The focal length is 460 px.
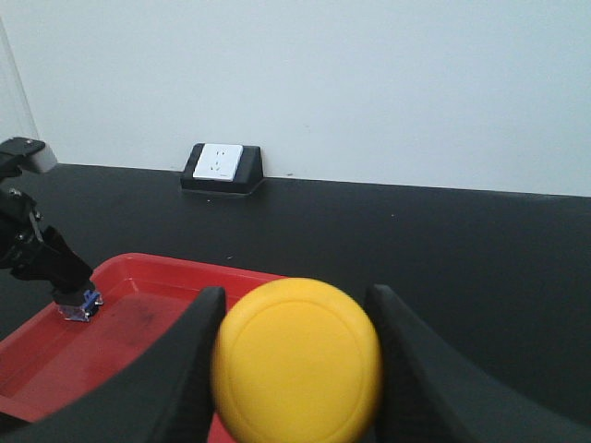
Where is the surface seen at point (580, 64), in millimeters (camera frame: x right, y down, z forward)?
(440, -222, 711)

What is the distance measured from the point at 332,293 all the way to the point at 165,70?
90.5cm

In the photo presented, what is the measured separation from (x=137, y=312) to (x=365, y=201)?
1.421ft

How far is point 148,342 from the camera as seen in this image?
527 mm

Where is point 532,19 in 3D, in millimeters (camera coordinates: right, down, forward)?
(360, -286, 701)

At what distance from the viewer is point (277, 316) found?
10.2 centimetres

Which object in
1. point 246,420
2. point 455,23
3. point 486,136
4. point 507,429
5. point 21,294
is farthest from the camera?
point 486,136

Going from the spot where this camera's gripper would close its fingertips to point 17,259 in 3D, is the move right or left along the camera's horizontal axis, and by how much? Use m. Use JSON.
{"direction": "left", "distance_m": 0.253}

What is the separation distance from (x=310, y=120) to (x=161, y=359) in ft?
2.698

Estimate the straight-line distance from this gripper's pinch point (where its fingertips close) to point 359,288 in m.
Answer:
0.495

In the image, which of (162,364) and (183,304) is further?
(183,304)

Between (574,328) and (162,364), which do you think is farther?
(574,328)

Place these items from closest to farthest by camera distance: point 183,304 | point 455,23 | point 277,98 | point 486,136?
point 183,304
point 455,23
point 486,136
point 277,98

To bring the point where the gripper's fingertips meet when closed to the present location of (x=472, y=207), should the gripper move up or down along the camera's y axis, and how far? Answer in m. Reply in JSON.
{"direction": "up", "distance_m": 0.031}

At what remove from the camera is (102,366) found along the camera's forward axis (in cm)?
49.8

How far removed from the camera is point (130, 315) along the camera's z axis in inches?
22.66

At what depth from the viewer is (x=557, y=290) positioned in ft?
1.893

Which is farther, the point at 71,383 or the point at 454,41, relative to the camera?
the point at 454,41

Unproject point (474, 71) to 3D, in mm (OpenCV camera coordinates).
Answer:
(295, -224, 758)

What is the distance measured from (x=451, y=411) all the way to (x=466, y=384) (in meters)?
0.010

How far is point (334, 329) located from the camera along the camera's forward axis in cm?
10.1

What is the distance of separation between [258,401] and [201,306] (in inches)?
0.93

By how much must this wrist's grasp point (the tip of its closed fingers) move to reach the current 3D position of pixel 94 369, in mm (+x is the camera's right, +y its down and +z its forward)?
(-214, 144, 376)

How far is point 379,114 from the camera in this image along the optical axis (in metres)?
0.836

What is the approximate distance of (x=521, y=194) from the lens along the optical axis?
81.6cm

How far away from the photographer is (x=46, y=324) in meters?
0.536

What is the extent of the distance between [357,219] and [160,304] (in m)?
0.347
